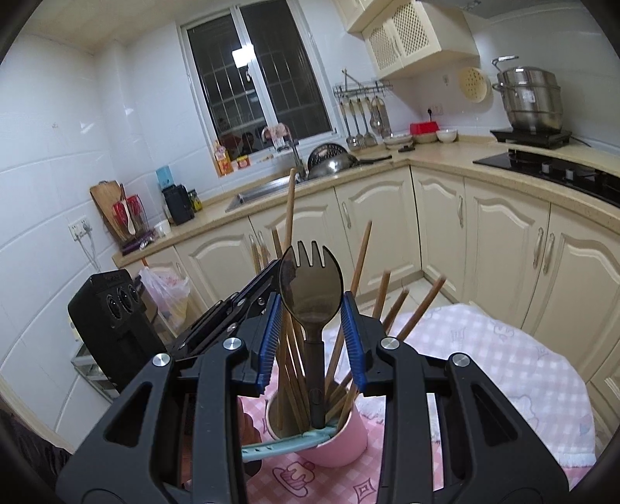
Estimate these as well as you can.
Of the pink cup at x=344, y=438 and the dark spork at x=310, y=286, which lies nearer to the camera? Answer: The dark spork
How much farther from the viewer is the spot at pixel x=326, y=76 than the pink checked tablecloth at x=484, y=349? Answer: 3.8 ft
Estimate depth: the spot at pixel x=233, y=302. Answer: 0.5 ft
